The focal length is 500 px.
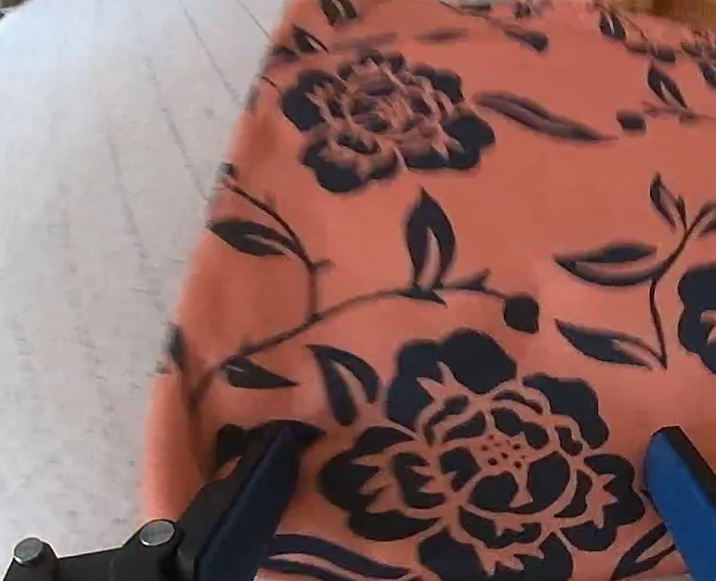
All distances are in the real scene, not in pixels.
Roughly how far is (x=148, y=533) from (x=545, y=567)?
87 mm

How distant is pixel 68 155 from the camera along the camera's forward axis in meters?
0.241

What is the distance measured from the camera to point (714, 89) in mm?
161

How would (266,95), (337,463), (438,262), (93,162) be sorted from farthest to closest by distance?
(93,162) > (266,95) > (438,262) > (337,463)

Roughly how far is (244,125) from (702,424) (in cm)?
18.2

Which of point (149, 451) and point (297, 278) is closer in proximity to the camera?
point (149, 451)

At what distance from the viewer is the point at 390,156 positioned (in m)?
0.163

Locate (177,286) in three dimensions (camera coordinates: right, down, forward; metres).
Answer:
(-0.070, -0.002, 0.180)

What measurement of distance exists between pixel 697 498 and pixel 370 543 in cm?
7.5

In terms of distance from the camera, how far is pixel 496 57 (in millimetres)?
182

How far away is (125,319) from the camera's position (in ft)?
0.580

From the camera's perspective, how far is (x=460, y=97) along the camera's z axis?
172 millimetres

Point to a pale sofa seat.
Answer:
(26, 245)

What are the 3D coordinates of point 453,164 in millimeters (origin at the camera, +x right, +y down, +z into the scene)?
(31, -42, 157)

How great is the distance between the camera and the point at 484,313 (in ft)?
0.429

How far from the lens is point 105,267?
0.192 meters

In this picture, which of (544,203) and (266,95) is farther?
(266,95)

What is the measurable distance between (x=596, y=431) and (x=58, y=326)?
0.664ft
